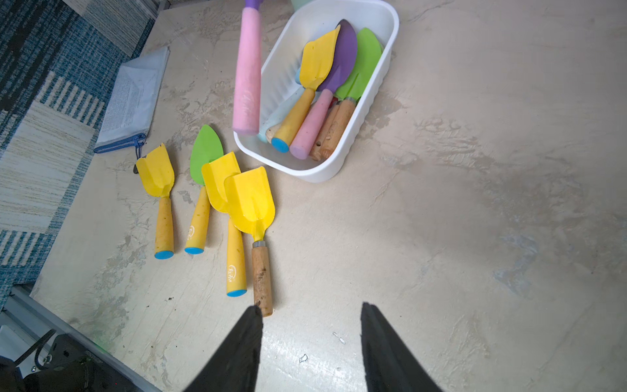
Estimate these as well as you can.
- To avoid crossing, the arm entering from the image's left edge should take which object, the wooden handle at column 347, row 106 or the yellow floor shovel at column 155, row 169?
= the yellow floor shovel
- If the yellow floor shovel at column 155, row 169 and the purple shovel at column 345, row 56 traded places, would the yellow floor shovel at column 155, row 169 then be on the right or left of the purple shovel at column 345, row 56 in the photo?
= right
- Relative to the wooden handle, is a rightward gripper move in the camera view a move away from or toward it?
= toward
